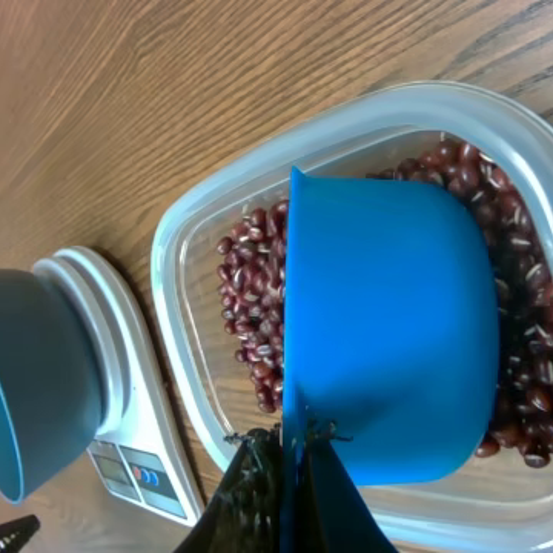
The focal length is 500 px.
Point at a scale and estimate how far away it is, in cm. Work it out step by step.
Position in the image: (135, 447)
Edges: (71, 248), (157, 514)
Size in pixels = √((157 - 71)² + (514 - 248)²) = 280 px
Actual size ≈ 21.9 cm
Depth = focal length · actual size / size in pixels = 500 · 21.9 / 280 = 39.1 cm
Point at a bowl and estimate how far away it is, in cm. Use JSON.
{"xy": [13, 338], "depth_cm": 29.3}
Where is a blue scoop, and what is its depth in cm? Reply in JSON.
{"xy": [390, 314], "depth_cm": 10.9}
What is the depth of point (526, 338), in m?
0.129
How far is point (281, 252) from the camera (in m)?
0.182
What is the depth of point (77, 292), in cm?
34.0
